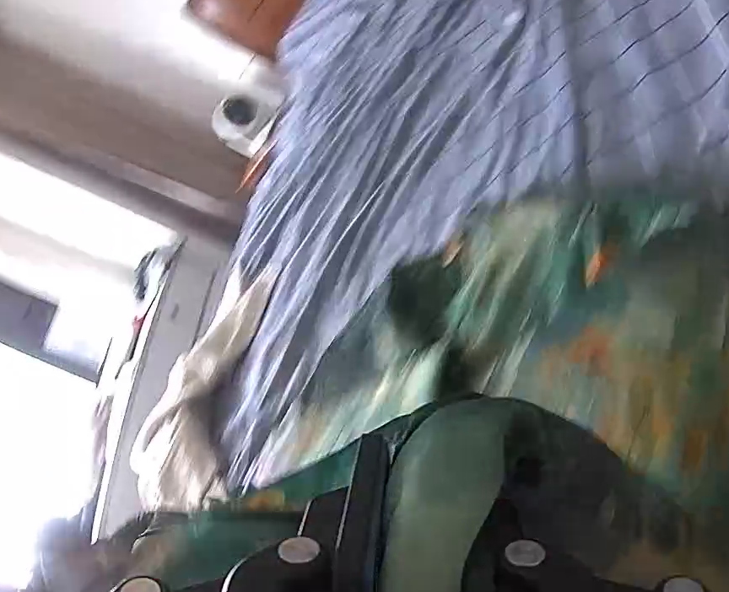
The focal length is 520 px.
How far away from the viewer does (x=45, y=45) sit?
2.085 m

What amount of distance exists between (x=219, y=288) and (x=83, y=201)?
2.770 ft

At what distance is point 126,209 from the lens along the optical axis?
233.2cm

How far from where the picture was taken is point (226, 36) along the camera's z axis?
1.888 meters

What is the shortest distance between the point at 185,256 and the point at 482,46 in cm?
205.2

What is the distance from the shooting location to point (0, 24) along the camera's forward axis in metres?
1.947

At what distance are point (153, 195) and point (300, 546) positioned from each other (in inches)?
100.47

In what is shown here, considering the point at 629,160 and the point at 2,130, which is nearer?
the point at 629,160

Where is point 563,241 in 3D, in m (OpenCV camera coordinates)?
(0.131, -0.037, 0.328)

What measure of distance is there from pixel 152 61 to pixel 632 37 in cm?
235.2

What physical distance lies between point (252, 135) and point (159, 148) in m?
0.517

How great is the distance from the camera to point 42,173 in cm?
215.4

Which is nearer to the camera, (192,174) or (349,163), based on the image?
(349,163)

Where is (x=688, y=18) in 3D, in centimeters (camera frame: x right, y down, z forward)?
(26.7, -23.8, 33.2)

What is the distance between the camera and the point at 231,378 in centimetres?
93.3

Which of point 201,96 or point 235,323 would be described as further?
point 201,96

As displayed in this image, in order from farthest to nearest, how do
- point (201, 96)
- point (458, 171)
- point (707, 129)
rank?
point (201, 96)
point (458, 171)
point (707, 129)

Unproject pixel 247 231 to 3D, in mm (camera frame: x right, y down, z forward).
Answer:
(-302, -166, 1325)

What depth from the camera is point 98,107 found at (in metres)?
2.249

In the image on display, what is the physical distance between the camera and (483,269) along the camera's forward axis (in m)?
0.389

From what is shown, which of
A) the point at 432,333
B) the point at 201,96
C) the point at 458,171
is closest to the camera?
the point at 432,333

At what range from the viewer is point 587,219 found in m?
0.320

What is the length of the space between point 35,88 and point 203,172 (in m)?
1.044
